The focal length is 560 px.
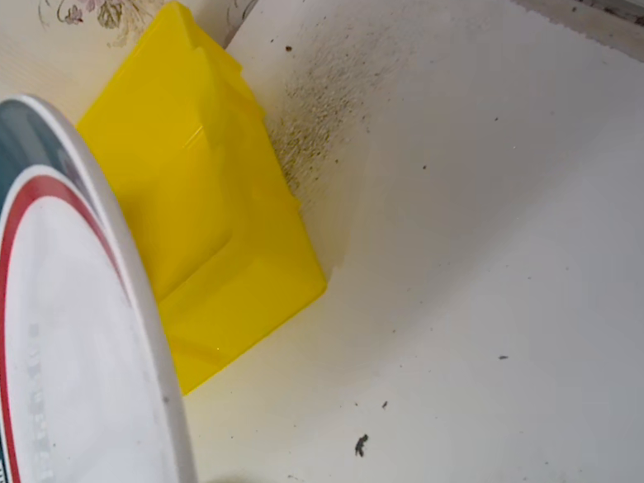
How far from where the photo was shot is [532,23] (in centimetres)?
35.9

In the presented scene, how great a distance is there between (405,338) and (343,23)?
0.792ft

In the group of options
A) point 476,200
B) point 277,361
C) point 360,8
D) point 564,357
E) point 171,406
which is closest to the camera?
point 171,406

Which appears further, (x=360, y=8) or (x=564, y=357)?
(x=360, y=8)

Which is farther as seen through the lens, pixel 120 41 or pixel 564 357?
pixel 120 41

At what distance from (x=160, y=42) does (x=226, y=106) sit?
0.397ft

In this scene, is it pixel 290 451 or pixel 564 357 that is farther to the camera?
pixel 290 451

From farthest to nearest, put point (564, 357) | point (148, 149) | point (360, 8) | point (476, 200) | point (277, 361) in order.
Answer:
point (148, 149) → point (360, 8) → point (277, 361) → point (476, 200) → point (564, 357)

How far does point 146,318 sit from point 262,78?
1.427ft

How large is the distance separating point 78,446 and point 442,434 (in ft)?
0.66

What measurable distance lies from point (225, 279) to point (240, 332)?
0.07 metres

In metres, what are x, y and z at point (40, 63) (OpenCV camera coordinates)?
(-0.274, -0.162, 0.509)

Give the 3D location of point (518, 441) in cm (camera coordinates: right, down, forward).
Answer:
(8.9, 9.0, 28.5)

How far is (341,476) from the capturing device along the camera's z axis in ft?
1.07

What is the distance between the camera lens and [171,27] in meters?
0.44

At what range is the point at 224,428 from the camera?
1.270 ft

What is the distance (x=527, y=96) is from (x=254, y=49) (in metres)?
0.25

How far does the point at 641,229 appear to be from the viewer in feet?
0.95

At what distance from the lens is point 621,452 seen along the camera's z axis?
0.26 meters

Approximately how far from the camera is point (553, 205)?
1.037 feet

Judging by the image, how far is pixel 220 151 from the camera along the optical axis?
0.33 m

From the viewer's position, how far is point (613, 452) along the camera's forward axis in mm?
264

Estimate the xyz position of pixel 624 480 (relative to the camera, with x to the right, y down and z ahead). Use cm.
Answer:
(12.1, 9.5, 25.9)
